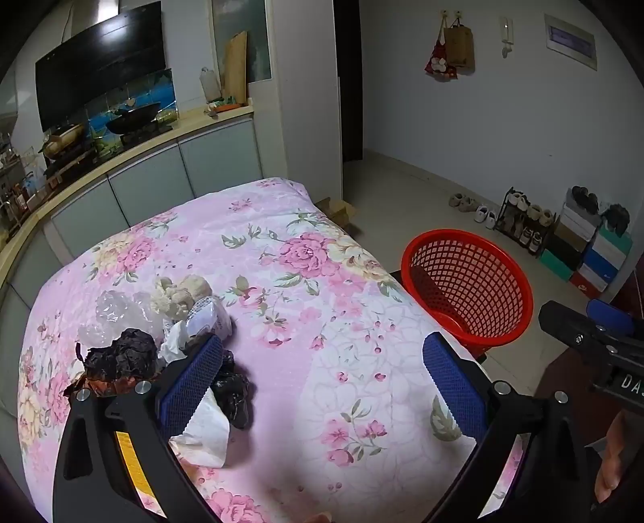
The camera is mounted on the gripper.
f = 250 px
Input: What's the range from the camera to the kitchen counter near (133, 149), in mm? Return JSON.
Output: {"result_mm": 739}
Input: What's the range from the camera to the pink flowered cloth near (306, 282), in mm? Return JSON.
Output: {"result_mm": 275}
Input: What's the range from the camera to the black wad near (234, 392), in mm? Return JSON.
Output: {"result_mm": 167}
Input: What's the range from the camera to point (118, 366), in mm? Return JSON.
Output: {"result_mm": 122}
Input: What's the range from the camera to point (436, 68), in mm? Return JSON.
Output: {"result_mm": 1212}
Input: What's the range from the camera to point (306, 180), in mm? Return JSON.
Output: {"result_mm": 1116}
